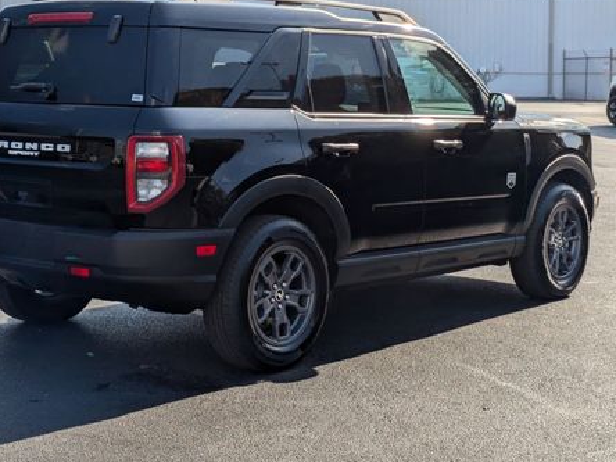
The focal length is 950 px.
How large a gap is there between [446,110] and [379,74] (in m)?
0.64

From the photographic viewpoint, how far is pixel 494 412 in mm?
4635

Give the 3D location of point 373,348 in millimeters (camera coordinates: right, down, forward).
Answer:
(392, 703, 5731)

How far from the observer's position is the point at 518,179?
21.7ft

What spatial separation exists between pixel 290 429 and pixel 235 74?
1927 mm

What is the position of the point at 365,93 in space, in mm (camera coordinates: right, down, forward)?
(347, -829, 5747)

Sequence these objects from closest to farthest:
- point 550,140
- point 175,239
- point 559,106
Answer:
point 175,239 < point 550,140 < point 559,106

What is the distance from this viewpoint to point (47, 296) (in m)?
6.14

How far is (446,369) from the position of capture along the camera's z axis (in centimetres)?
531

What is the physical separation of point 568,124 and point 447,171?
1.54 m

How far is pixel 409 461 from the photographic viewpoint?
4.06 m

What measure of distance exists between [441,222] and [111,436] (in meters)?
2.68

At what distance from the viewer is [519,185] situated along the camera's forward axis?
6.62 metres

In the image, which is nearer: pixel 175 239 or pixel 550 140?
pixel 175 239

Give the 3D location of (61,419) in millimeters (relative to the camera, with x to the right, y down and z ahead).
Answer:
(-1155, 884, 4472)

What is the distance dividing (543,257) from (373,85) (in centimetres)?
193

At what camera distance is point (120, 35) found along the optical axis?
4.90 m

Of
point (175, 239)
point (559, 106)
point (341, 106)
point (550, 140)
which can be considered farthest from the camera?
point (559, 106)

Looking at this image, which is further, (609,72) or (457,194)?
(609,72)

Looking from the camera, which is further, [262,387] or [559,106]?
[559,106]

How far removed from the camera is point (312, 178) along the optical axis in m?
5.28

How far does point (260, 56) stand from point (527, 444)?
2.47 m

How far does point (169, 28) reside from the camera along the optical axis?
4872 mm
